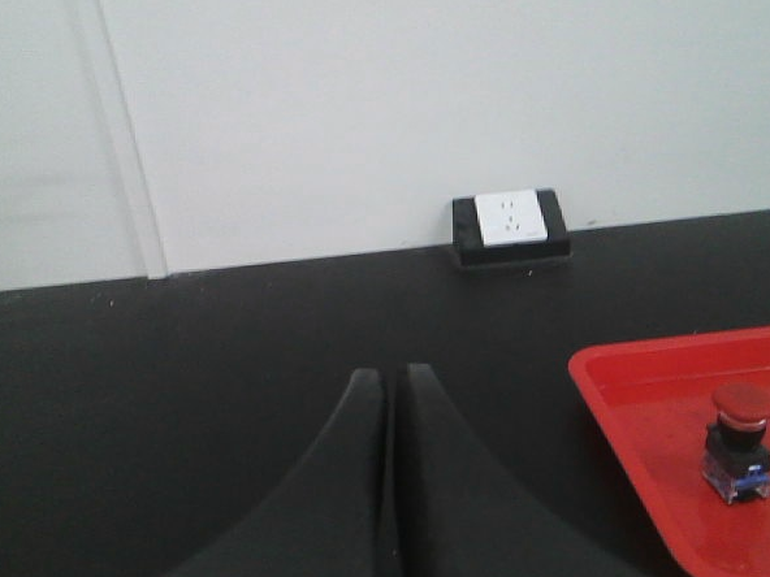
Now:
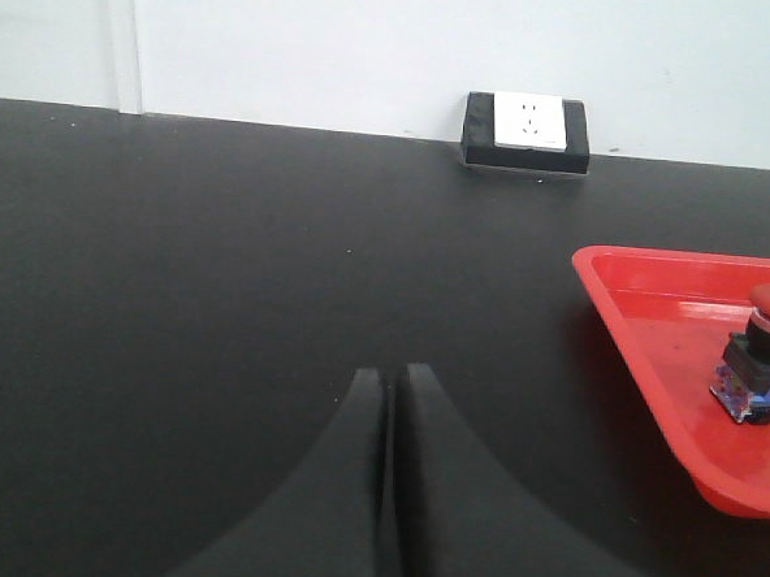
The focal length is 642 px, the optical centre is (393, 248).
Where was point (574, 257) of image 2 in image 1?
[569, 366]
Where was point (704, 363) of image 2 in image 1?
[695, 448]
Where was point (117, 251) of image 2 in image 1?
[181, 434]
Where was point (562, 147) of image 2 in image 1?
[543, 237]
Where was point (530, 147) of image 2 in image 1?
[515, 243]
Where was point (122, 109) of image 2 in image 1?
[151, 275]
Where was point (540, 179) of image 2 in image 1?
[529, 271]
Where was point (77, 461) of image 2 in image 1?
out of view
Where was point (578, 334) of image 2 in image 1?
[584, 439]
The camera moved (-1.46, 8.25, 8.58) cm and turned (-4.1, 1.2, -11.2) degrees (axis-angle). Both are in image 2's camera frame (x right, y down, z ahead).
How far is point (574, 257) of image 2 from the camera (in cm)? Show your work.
Match in image 1: (569, 366)
Lens distortion: small
Without the rotation = (569, 366) rotated by (4.1, -1.2, 11.2) degrees = (531, 349)
Disparity in y = 349 - 257 = 92 px
Pixels from centre = 349 - 248 = 101 px
Depth = (focal length * move down - pixels from centre * move ahead) / disparity = (642 * 8.25 - 101 * 8.58) / 92 = (5296.5 - 866.58) / 92 = 4429.92 / 92 = 48.2 cm
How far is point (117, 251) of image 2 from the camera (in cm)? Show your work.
Match in image 1: (181, 434)
Lens distortion: small
Without the rotation = (181, 434) rotated by (4.1, -1.2, 11.2) degrees = (142, 341)
Disparity in y = 341 - 251 = 90 px
Pixels from centre = 341 - 248 = 93 px
Depth = (focal length * move down - pixels from centre * move ahead) / disparity = (642 * 8.25 - 93 * 8.58) / 90 = (5296.5 - 797.94) / 90 = 4498.56 / 90 = 50.0 cm
